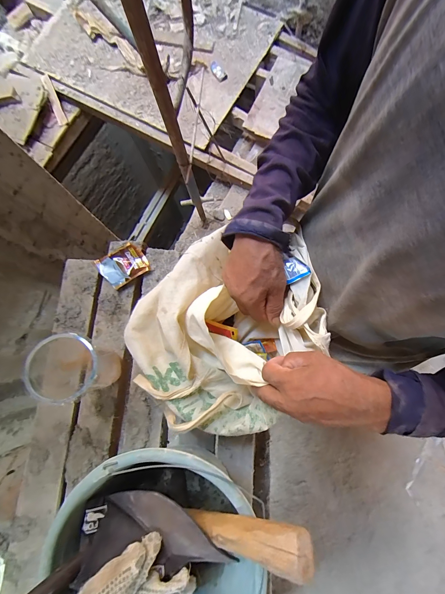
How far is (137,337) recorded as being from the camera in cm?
42.3

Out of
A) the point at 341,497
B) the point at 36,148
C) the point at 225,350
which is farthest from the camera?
the point at 36,148

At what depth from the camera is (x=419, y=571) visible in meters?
0.990

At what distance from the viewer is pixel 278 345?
0.411 m

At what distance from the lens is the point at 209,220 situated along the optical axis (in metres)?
1.428

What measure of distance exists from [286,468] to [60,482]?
1.014m

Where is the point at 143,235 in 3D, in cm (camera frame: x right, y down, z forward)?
(-57.0, -44.5, 203.3)

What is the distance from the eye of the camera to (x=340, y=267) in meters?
0.305

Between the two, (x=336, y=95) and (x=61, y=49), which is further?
(x=61, y=49)

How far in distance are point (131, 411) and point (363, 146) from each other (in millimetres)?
503

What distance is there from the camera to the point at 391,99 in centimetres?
19.3

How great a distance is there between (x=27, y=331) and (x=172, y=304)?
600 millimetres

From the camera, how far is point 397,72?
18.8cm

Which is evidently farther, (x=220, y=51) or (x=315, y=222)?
(x=220, y=51)

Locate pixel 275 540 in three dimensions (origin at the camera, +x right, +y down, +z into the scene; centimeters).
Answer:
(4.9, 21.8, 21.8)

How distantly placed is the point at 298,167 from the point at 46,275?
70.5 centimetres

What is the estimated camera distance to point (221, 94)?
4.551 feet

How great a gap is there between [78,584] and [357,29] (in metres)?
0.633

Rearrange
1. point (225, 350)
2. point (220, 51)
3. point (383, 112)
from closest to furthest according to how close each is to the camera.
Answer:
point (383, 112)
point (225, 350)
point (220, 51)

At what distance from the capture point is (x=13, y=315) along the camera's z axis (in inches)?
27.31

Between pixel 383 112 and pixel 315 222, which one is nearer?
pixel 383 112

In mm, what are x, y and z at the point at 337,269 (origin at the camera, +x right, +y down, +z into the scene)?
(145, -33, 310)

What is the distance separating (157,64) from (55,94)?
132.8 centimetres
